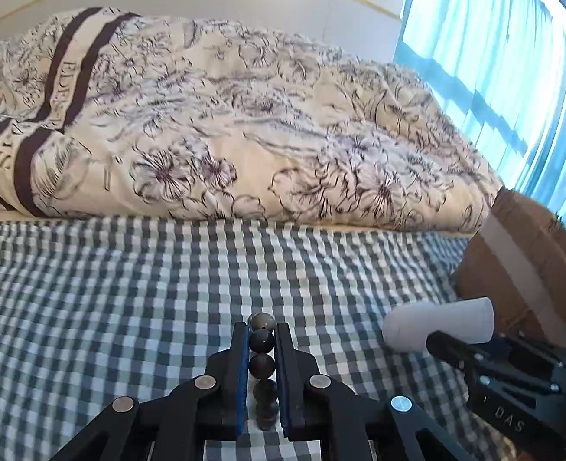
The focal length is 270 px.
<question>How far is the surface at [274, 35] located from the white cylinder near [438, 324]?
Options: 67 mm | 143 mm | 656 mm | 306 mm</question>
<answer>656 mm</answer>
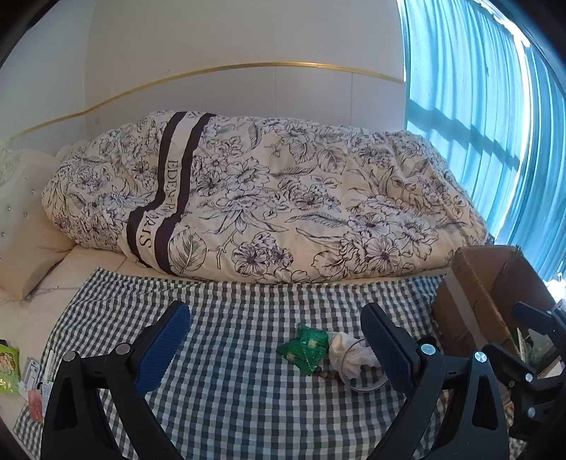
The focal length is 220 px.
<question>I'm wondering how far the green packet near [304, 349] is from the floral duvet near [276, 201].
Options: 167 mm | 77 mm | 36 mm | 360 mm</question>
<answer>360 mm</answer>
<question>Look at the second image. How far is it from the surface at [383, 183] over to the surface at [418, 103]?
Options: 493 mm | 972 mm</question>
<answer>972 mm</answer>
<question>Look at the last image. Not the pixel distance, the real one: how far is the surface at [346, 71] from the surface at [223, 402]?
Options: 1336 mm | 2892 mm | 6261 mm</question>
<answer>1336 mm</answer>
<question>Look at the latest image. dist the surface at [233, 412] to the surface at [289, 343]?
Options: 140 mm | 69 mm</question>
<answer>140 mm</answer>
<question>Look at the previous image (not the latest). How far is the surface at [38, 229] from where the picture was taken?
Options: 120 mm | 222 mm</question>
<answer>222 mm</answer>
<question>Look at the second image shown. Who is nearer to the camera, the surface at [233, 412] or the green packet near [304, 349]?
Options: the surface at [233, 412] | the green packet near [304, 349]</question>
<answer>the surface at [233, 412]</answer>
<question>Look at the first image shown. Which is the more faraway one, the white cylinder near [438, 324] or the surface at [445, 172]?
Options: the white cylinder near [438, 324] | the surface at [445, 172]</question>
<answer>the surface at [445, 172]</answer>
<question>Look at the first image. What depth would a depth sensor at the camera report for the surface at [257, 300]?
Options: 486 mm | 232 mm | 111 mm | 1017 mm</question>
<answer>232 mm</answer>
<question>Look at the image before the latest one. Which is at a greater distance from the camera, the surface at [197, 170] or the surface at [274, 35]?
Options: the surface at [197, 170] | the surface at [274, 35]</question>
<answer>the surface at [274, 35]</answer>
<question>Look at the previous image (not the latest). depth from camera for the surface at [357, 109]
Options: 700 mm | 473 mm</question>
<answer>473 mm</answer>
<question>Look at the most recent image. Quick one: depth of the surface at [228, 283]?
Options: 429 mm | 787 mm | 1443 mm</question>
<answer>429 mm</answer>
